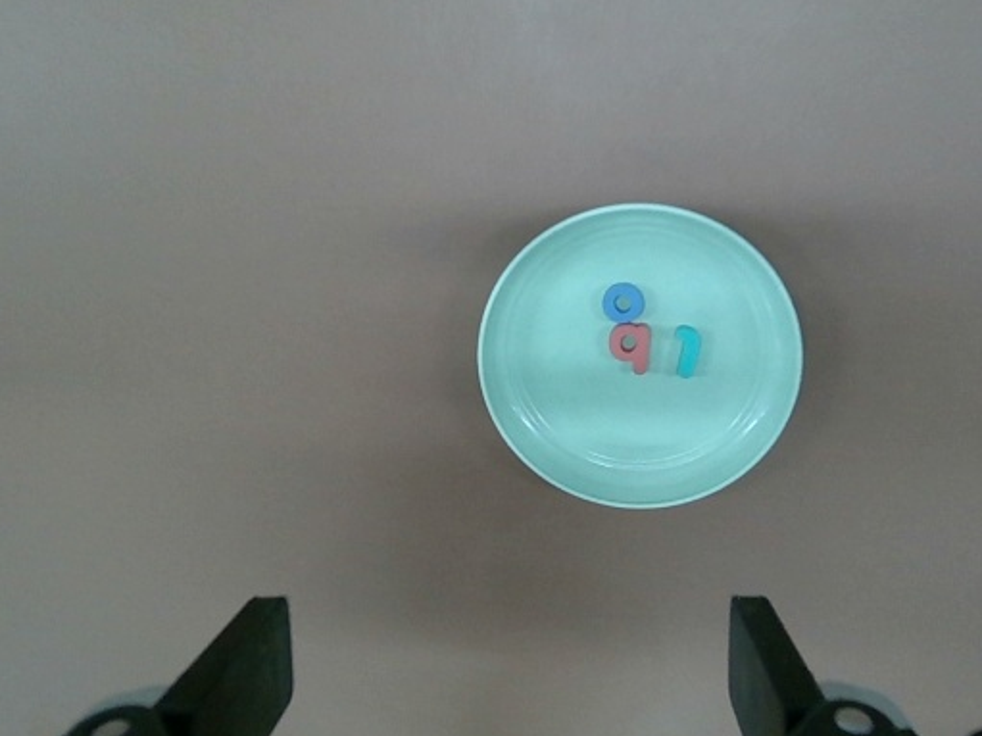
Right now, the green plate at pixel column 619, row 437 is 32.8 centimeters from the gripper tips.
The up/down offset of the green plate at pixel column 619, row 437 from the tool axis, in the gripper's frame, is 3.6 centimeters down.
